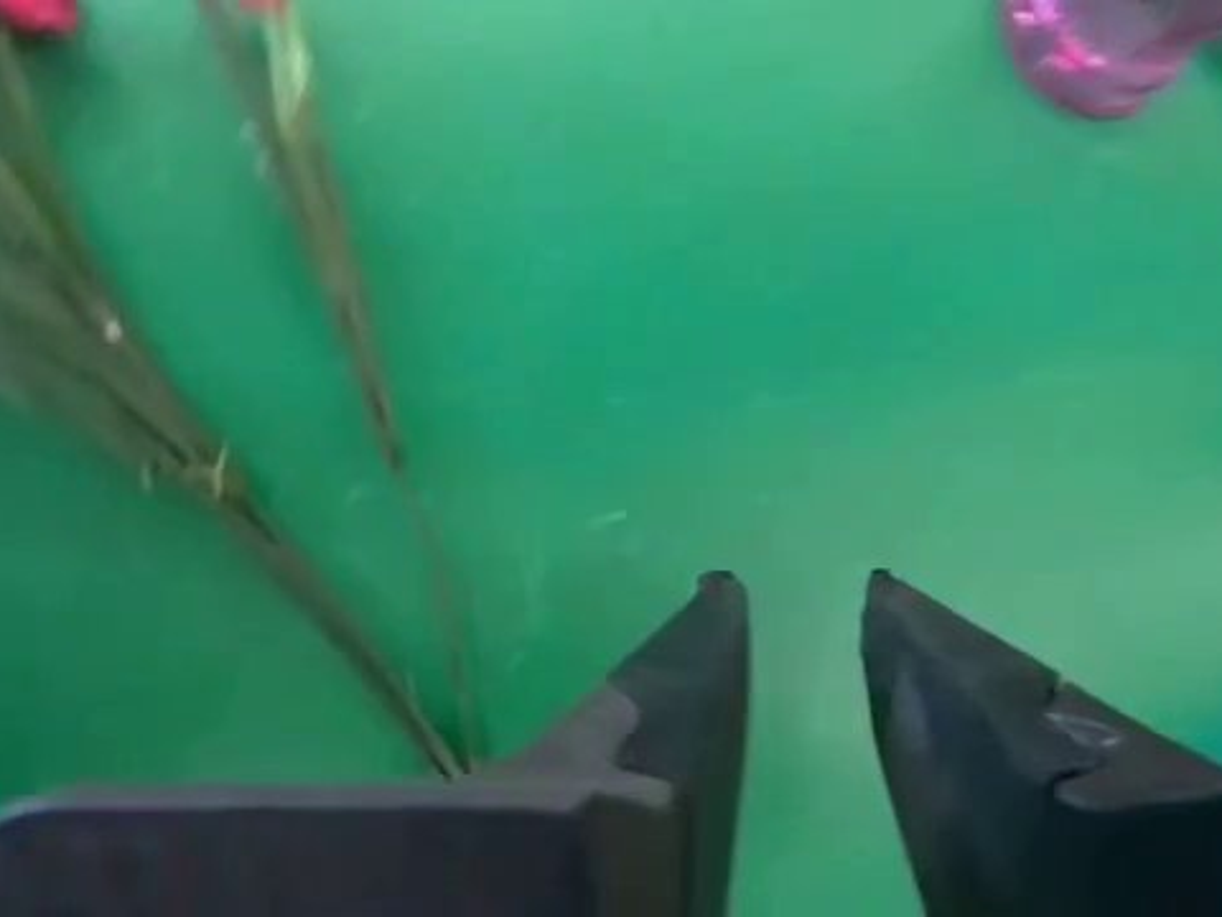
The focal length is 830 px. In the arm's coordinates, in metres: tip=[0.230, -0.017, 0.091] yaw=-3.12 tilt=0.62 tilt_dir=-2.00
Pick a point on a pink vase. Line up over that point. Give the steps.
Pink vase: at (1098, 49)
Where the gripper would land: (653, 622)
Offset right in the image ≈ 0.144 m
Offset up in the image ≈ 0.188 m
Image right, in the arm's axes = (cos(yaw), sin(yaw)) = (cos(-3.12), sin(-3.12)) = (-1.000, -0.022)
Image up, in the arm's axes = (-sin(yaw), cos(yaw)) = (0.022, -1.000)
Move = offset right · image right + offset up · image up = 0.144 · (-1.000, -0.022) + 0.188 · (0.022, -1.000) = (-0.140, -0.191) m
Goal = tip + move = (0.230, -0.017) + (-0.140, -0.191) = (0.090, -0.208) m
Length of the move = √((-0.140)² + (-0.191)²) = 0.237 m
Lined up before the move (within 0.02 m)? 0.237 ≥ 0.02, so no
